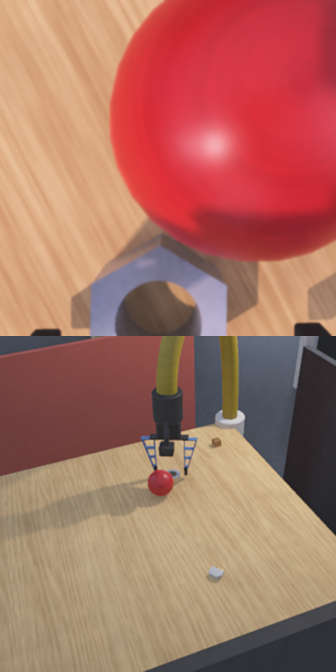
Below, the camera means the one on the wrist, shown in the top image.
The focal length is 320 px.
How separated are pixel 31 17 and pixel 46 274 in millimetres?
90

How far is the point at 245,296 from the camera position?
11.2 cm

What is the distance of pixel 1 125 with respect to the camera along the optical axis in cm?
11.3

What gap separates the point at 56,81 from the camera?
0.373ft

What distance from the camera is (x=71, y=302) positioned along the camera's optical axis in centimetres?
11.2

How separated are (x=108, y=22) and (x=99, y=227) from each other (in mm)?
72

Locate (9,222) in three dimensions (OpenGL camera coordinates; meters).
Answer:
(-0.055, -0.019, -0.113)

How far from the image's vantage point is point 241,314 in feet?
0.366

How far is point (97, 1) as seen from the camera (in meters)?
0.114

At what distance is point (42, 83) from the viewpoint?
114 mm

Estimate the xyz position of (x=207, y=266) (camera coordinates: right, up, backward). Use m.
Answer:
(0.012, -0.031, -0.101)

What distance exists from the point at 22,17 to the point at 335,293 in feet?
0.478

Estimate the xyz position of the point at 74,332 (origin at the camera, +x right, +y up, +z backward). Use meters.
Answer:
(-0.032, -0.057, -0.112)

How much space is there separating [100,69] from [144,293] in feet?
0.261

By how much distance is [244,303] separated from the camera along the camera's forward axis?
11.2cm

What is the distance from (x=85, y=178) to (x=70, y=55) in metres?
0.043

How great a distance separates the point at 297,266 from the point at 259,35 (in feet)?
0.295

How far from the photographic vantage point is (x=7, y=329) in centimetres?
11.2
